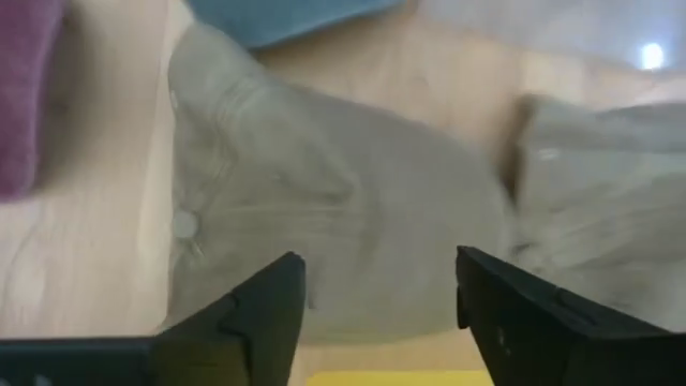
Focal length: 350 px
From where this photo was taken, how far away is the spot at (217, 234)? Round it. 7 inches or so.
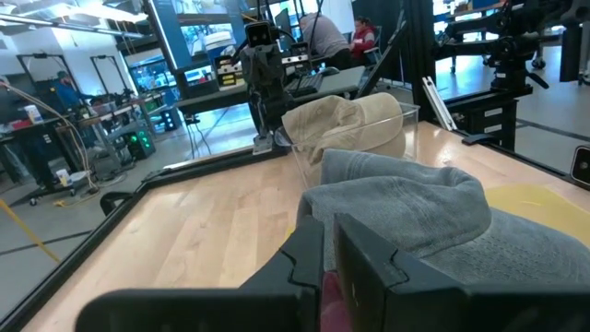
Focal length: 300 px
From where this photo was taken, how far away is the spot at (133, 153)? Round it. 188 inches or so.
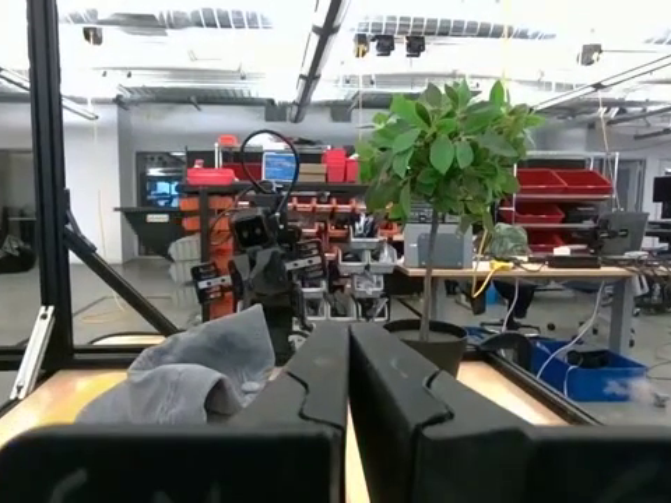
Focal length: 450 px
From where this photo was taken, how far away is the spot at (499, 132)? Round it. 22 inches or so.
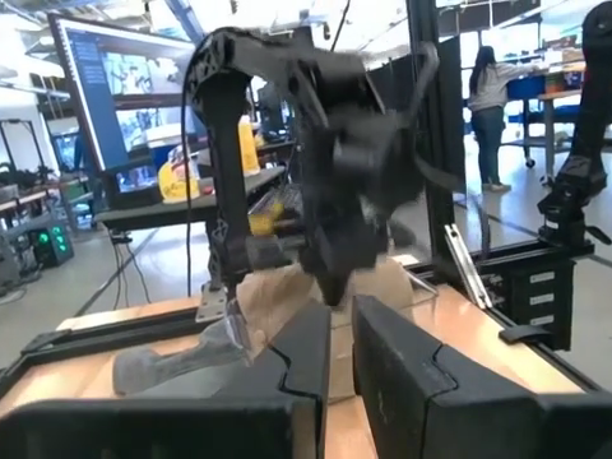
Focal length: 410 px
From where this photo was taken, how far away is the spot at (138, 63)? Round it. 52 inches or so.
